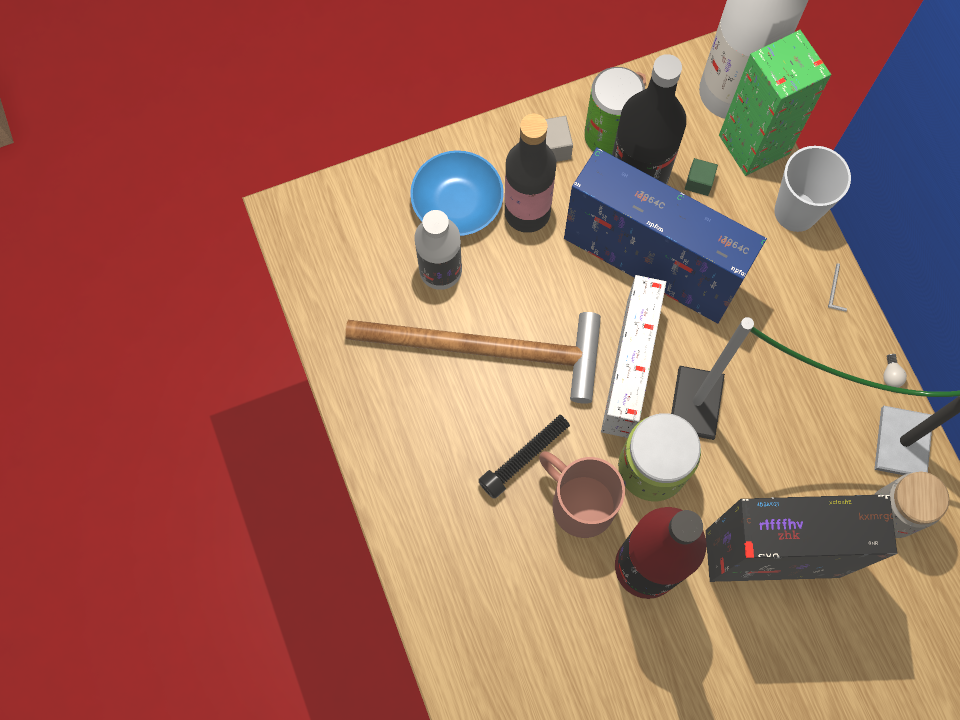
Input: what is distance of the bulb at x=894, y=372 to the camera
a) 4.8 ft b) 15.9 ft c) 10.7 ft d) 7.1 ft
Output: a)
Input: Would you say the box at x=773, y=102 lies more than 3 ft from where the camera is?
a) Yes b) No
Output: a)
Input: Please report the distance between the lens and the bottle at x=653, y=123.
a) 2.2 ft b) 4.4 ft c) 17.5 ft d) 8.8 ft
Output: b)
